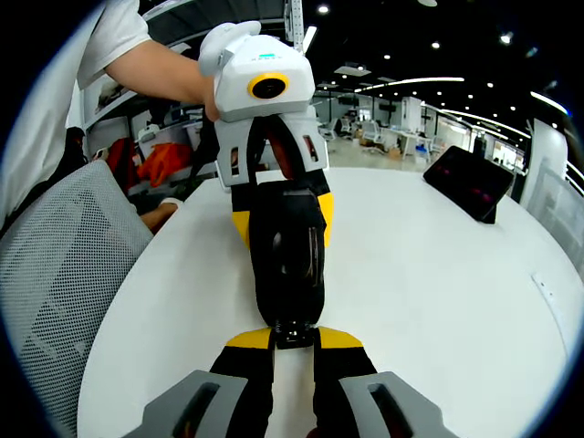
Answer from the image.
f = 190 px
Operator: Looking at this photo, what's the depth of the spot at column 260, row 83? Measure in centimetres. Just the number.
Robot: 9.0
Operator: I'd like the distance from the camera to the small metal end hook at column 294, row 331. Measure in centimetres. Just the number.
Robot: 11.3
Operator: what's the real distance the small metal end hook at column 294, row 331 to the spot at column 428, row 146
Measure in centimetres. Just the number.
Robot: 487.3
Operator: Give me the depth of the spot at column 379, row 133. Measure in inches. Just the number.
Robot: 149.7
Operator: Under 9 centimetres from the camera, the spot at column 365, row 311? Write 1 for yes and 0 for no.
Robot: 0
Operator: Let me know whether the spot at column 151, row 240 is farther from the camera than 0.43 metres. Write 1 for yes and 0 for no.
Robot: 0
